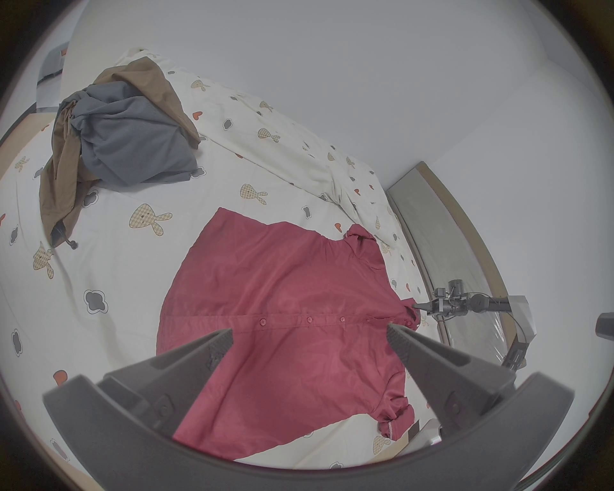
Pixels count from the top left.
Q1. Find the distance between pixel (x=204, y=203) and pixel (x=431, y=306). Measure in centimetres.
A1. 73.2 centimetres or so.

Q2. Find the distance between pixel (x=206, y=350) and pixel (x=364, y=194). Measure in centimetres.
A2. 91.2 centimetres or so.

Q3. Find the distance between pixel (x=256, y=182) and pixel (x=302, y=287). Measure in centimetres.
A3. 33.6 centimetres or so.

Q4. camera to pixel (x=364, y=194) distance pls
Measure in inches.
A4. 33.0 inches.

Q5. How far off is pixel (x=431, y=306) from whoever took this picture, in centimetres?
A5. It's about 46.4 centimetres away.

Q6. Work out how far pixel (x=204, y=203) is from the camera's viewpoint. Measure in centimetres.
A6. I'd say 33.8 centimetres.

